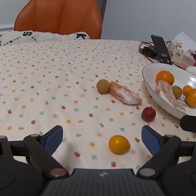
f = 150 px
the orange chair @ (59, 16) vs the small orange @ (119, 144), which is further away The orange chair is the more distant one.
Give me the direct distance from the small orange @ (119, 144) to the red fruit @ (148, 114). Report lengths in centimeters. roughly 8.6 cm
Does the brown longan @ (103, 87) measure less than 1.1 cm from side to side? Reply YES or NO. NO
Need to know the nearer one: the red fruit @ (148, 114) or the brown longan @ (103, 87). The red fruit is closer to the camera.
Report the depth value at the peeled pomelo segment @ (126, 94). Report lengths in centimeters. About 26.8 cm from the camera.
